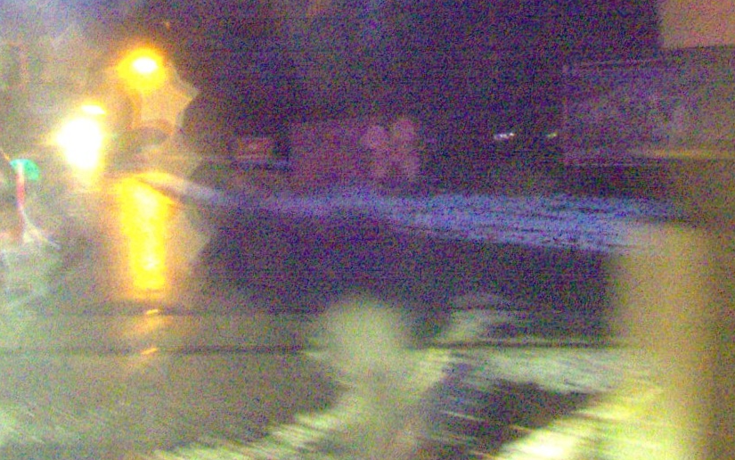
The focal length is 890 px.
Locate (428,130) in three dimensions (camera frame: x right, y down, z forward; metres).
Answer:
(1.35, -2.24, 20.99)

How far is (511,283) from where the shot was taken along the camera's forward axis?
1000 centimetres

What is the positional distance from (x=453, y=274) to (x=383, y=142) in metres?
10.9

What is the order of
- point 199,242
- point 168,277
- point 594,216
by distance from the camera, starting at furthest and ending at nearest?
1. point 594,216
2. point 199,242
3. point 168,277

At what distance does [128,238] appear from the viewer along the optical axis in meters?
14.3

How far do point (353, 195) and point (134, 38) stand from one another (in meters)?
36.6

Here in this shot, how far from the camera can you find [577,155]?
743 inches

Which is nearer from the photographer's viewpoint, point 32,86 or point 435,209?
point 32,86

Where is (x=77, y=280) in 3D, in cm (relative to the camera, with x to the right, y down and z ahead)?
(-339, 59, 1010)

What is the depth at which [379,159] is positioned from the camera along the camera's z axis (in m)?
21.5

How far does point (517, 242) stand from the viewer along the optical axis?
553 inches

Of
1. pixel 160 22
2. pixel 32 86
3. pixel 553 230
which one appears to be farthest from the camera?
pixel 160 22

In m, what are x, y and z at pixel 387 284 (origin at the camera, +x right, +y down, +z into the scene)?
(0.20, 0.56, 9.86)

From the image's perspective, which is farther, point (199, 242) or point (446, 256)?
point (199, 242)

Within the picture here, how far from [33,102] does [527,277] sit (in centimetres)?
612

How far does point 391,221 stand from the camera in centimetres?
1655

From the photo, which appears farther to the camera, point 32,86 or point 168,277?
point 32,86

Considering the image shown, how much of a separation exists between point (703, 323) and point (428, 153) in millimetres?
6576

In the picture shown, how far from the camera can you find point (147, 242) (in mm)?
13899

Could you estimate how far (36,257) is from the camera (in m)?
11.3

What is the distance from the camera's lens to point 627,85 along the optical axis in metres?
18.2

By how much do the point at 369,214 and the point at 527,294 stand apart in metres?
8.65

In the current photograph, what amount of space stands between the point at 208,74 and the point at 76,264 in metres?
43.8
